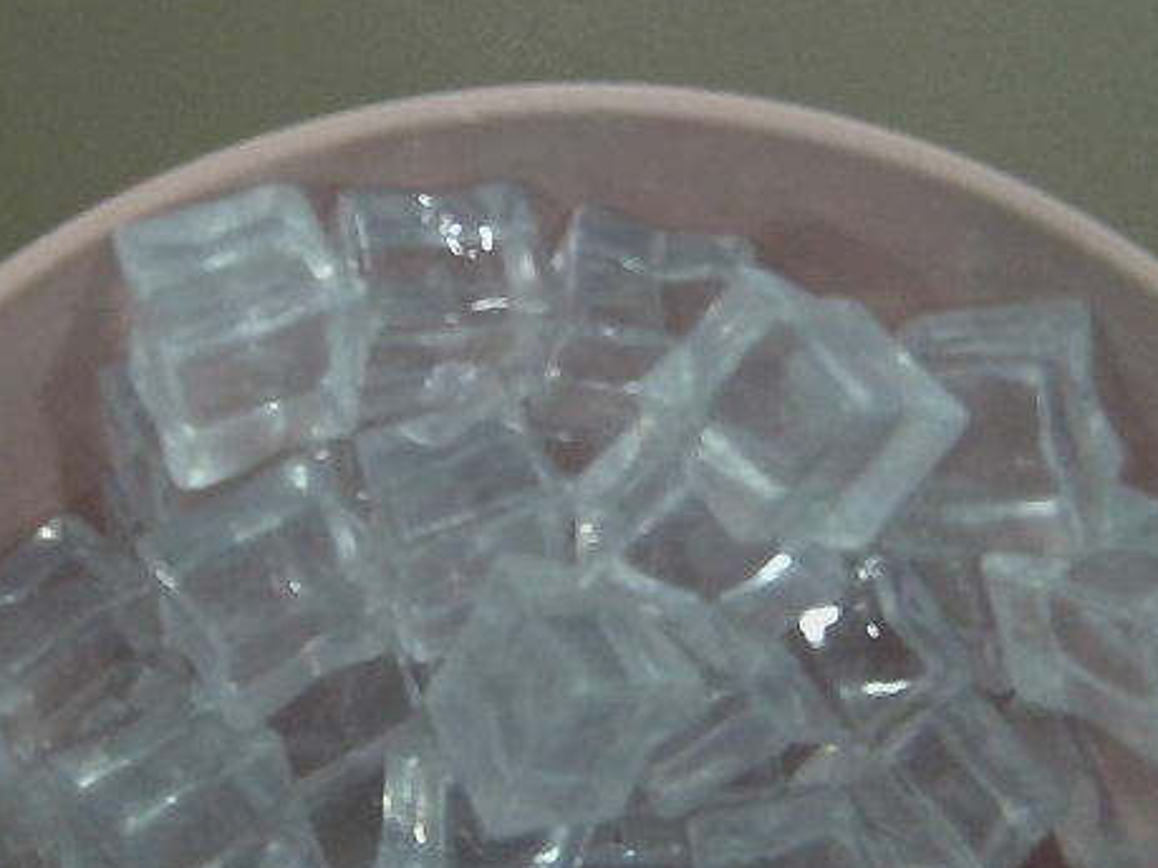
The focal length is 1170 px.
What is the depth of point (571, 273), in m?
0.150
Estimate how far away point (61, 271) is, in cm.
13.2
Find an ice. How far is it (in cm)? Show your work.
Pixel: (251, 304)
Opposite edges: (211, 203), (281, 453)
Span in the image = √((281 − 211)² + (453 − 203)²) = 260 px
Actual span ≈ 3.3 cm
Depth = focal length × actual span ÷ span in the image = 1170 × 3.3 ÷ 260 = 14.8 cm
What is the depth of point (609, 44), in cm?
23.2
